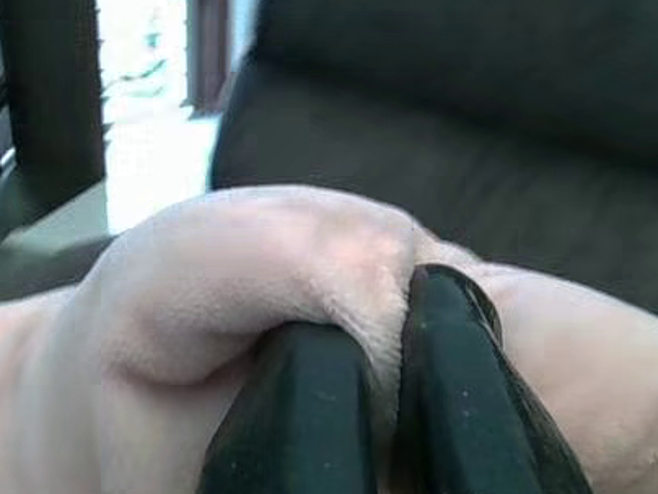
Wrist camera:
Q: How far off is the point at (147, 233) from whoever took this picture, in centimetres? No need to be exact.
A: Around 9 centimetres.
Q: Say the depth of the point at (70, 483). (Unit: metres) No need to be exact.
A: 0.09 metres, roughly.
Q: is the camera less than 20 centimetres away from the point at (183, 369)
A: Yes.
